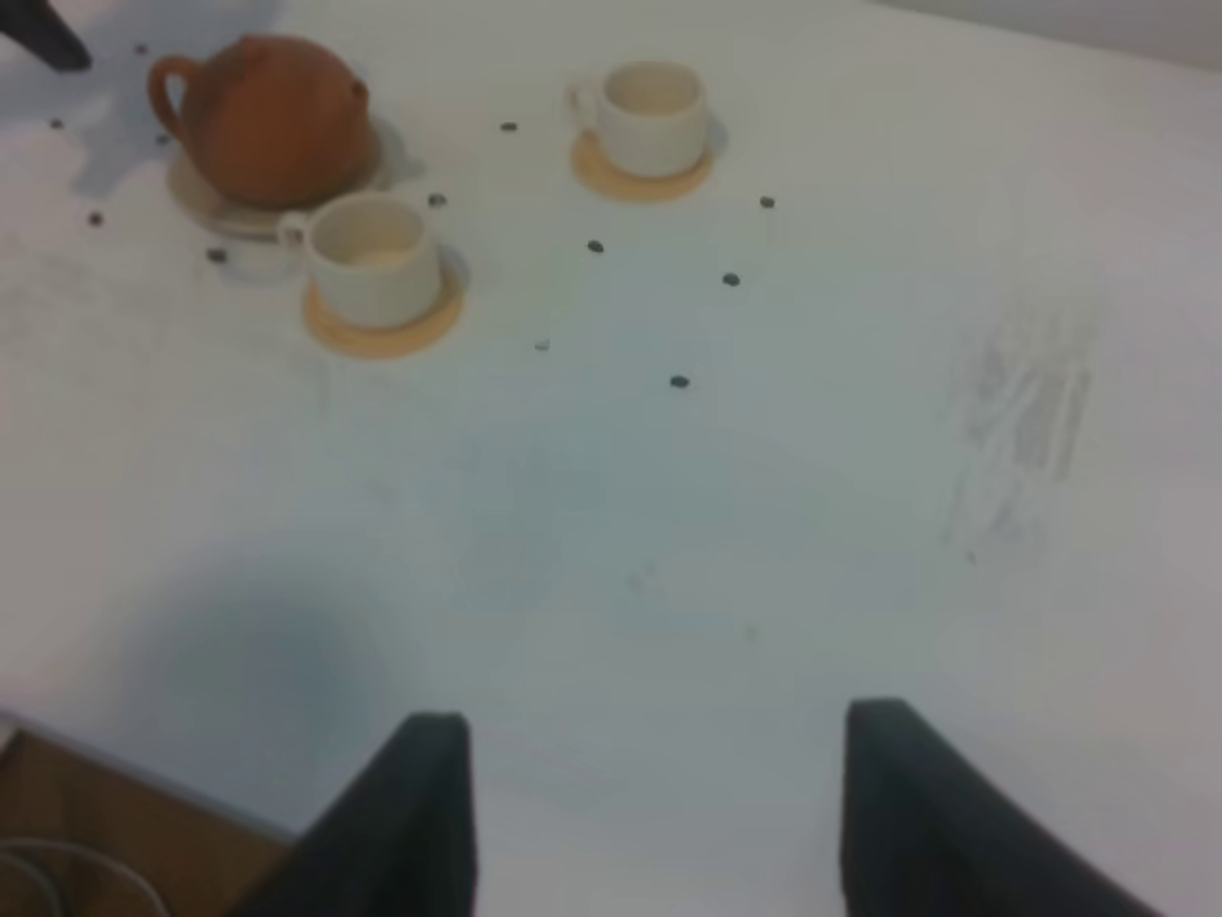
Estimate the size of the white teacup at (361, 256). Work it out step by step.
True size: about 6.3 cm
Edge pixels: (343, 196), (384, 328)
Size in the image = sqrt((384 - 343)^2 + (328 - 196)^2) = 138 px
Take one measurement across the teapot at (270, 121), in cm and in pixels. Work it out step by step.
True size: about 8.9 cm
Edge pixels: (183, 145), (368, 95)
Size in the image = sqrt((368 - 183)^2 + (145 - 95)^2) = 192 px
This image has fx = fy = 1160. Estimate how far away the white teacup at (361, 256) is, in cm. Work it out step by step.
Distance from the camera = focal length * true size / size in the image = 1160 * 6.3 / 138 = 53.0 cm
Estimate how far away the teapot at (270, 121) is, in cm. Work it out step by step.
Distance from the camera = focal length * true size / size in the image = 1160 * 8.9 / 192 = 53.8 cm
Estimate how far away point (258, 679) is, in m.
0.413
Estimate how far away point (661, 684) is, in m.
0.410
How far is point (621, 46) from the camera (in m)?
0.675
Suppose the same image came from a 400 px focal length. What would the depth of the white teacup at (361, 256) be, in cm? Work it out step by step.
Distance from the camera = focal length * true size / size in the image = 400 * 6.3 / 138 = 18.3 cm
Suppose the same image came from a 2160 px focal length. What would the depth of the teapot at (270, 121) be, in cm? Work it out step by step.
Distance from the camera = focal length * true size / size in the image = 2160 * 8.9 / 192 = 100.1 cm
